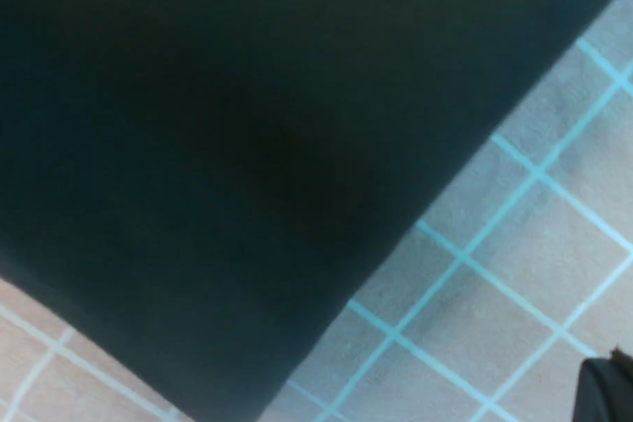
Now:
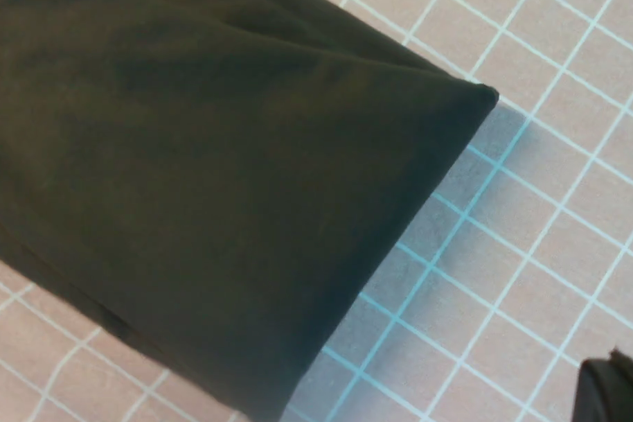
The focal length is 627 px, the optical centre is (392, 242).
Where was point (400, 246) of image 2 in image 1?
[488, 130]
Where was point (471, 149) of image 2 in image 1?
out of view
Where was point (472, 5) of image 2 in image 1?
out of view
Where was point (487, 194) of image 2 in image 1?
out of view
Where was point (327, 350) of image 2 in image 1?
[343, 297]
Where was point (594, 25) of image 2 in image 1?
out of view
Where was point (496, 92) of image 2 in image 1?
out of view
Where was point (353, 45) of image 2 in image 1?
out of view
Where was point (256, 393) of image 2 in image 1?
[222, 375]
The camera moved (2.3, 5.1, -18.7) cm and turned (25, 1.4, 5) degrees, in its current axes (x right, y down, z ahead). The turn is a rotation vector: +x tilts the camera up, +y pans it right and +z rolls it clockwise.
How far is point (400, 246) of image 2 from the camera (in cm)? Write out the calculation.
In image 1: (488, 130)
Lens distortion: small
Corrected for the turn = (488, 130) rotated by (-25, -1.4, -5) degrees = (476, 401)
Shift in y = 401 - 246 = 155 px
Pixels from centre = 401 - 242 = 159 px
Depth = (focal length * move down - pixels from centre * move ahead) / shift = (627 * 5.1 - 159 * (-18.7)) / 155 = (3197.7 - (-2973.3)) / 155 = 6171 / 155 = 39.8 cm
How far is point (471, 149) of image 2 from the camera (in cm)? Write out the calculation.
In image 1: out of view, so can't triangulate
Estimated depth: about 40.7 cm
